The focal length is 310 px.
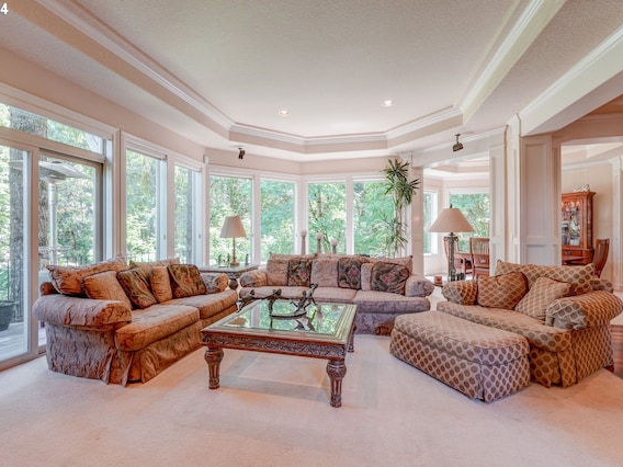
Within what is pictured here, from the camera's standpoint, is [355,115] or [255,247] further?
[255,247]

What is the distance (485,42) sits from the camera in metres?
2.88

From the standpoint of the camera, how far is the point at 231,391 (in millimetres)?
2324

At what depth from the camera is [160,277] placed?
3.40 metres

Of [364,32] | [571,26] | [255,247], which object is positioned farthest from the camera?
[255,247]

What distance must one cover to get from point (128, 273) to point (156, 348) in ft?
2.96

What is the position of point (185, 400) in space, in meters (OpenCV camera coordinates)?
(-0.89, 1.18, 2.20)

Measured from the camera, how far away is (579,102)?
9.60 feet

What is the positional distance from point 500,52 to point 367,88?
1402mm

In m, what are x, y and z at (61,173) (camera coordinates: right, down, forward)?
(-2.65, -0.64, 3.29)

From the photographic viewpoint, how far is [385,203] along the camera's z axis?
6136 mm

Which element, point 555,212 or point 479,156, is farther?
point 479,156

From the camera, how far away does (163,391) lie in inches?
91.3

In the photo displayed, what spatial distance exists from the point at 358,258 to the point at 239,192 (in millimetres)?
2818

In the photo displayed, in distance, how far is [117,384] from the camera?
243cm

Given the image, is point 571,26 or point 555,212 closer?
point 571,26

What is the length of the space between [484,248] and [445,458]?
204 inches

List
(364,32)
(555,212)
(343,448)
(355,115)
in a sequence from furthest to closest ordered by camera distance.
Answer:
(355,115)
(555,212)
(364,32)
(343,448)

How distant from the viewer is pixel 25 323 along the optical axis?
2904mm

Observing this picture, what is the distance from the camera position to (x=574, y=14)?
2.10 m

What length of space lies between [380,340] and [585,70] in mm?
3172

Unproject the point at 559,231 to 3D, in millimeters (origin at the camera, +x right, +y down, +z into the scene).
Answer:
(3158, -20, 3981)

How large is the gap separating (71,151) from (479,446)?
14.1ft
